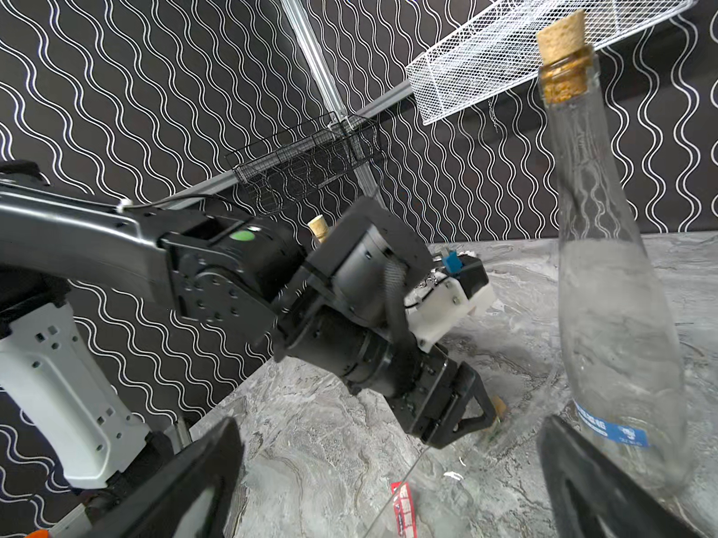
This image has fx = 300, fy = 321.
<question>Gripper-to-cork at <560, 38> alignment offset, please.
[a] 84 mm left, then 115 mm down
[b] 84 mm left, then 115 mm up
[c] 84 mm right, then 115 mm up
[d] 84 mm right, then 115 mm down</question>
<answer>[c] 84 mm right, then 115 mm up</answer>
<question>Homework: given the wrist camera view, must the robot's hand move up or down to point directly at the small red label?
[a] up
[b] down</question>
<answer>[b] down</answer>
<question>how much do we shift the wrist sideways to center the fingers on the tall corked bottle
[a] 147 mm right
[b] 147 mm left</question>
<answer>[a] 147 mm right</answer>
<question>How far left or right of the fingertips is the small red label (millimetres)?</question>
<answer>11 mm right.</answer>
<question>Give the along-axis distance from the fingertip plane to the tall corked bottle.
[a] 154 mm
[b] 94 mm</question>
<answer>[b] 94 mm</answer>
